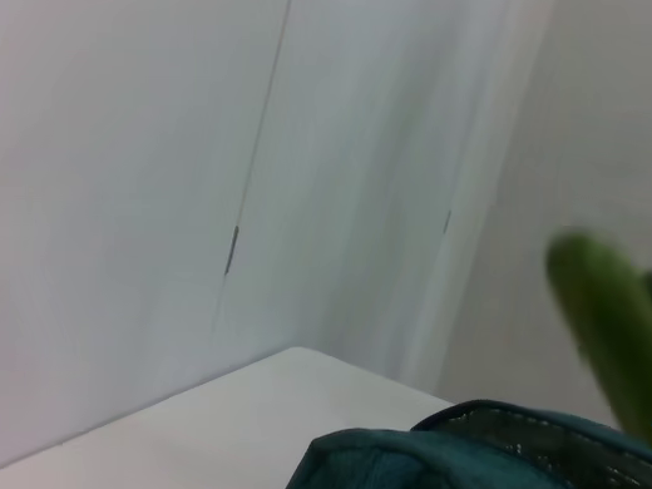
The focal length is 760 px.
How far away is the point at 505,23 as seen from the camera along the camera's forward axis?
1276mm

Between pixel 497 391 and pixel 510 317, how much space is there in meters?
0.170

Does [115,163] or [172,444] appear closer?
[115,163]

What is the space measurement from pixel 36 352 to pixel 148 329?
0.382 ft

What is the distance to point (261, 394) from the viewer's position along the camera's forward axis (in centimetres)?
72.3

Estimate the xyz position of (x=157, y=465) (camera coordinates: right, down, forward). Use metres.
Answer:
(-0.121, 0.159, 0.548)

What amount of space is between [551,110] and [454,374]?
0.615m

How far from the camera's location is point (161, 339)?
24.17 inches

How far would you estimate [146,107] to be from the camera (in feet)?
1.644

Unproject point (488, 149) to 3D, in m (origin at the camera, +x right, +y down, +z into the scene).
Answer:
(0.312, -0.182, 1.474)

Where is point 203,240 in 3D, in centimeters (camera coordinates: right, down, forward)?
(-10.0, -0.4, 62.3)

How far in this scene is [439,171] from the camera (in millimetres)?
1202

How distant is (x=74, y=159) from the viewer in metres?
0.458

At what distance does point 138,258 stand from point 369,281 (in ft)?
1.810

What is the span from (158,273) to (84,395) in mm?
102

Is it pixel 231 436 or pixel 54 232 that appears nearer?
pixel 54 232

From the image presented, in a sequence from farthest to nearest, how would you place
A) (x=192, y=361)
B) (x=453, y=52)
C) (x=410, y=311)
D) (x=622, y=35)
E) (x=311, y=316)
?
(x=622, y=35) > (x=410, y=311) > (x=453, y=52) > (x=311, y=316) > (x=192, y=361)

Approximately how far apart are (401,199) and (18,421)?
68.1 cm

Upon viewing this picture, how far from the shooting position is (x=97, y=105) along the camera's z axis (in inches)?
18.12

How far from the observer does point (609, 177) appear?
5.154 ft

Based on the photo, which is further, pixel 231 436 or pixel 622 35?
pixel 622 35

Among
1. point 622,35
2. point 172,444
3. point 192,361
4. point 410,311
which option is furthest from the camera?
point 622,35

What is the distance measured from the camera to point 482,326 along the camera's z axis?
1703 mm
